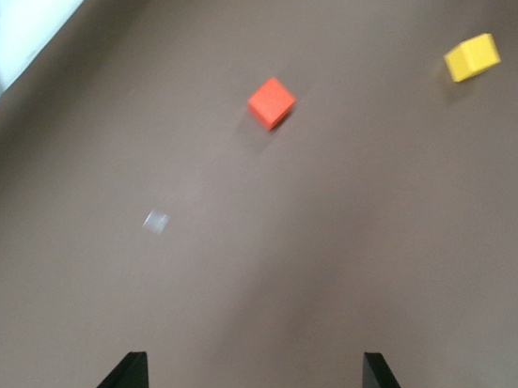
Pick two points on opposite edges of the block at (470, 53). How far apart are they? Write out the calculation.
Actual size: about 5.5 cm
Edge pixels: (465, 40), (479, 73)
Size in pixels = sqrt((479 - 465)^2 + (73 - 40)^2) = 36 px
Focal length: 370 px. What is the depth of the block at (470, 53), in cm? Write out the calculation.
Depth = focal length * actual size / size in pixels = 370 * 5.5 / 36 = 56.5 cm
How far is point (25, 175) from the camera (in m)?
0.530
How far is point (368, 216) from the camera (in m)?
0.599
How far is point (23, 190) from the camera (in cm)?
53.0
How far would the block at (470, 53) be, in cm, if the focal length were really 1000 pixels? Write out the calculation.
Depth = focal length * actual size / size in pixels = 1000 * 5.5 / 36 = 152.8 cm
